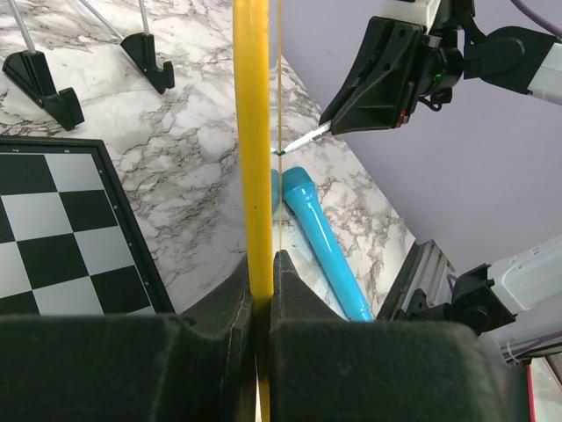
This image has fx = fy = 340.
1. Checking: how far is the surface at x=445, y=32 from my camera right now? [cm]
37.5 centimetres from the camera.
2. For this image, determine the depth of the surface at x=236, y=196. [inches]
It's about 17.0 inches away.
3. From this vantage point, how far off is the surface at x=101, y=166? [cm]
I'd say 29.9 centimetres.
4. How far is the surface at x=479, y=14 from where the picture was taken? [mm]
The camera is 621 millimetres from the surface at x=479, y=14.
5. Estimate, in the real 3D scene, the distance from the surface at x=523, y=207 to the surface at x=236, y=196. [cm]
My estimate is 60.0 centimetres.
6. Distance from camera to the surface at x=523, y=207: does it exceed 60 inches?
No.
